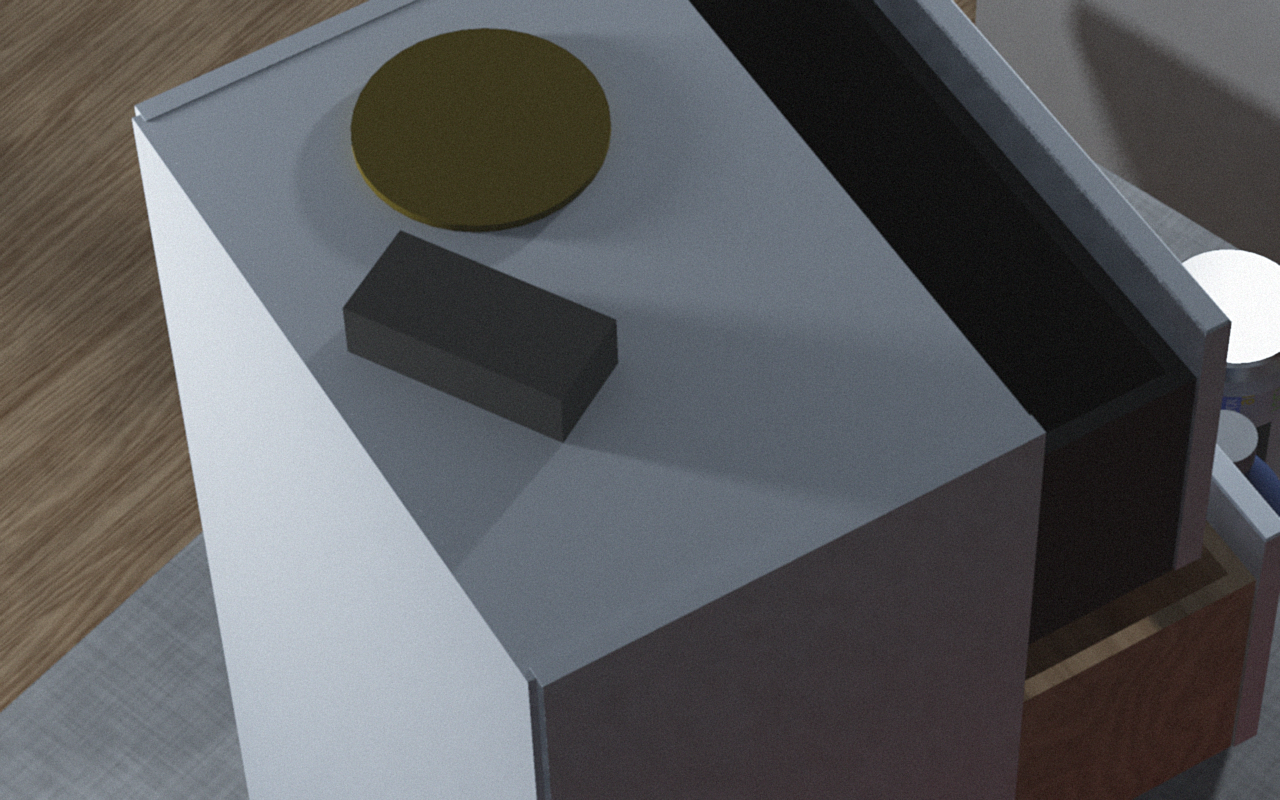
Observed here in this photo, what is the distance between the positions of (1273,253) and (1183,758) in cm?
74.6

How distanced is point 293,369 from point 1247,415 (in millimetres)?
621

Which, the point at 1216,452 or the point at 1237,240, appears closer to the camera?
the point at 1216,452

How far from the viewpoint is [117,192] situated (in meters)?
3.320

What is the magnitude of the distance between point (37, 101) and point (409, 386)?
182.2cm

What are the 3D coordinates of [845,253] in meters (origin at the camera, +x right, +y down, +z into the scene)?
(0.076, -0.054, 1.641)

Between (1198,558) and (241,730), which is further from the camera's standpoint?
(241,730)

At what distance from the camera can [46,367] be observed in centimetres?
322.1

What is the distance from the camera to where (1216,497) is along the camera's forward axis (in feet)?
5.897

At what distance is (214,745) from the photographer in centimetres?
211.5

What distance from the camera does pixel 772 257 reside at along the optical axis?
1.641 m

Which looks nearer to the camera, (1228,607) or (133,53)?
(1228,607)

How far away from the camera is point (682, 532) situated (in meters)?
1.566

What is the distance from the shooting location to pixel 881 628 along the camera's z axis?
162.6cm

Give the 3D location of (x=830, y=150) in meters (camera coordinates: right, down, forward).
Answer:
(0.080, -0.105, 1.861)

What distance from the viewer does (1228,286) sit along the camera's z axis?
209.8cm

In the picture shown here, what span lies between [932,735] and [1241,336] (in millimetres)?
439
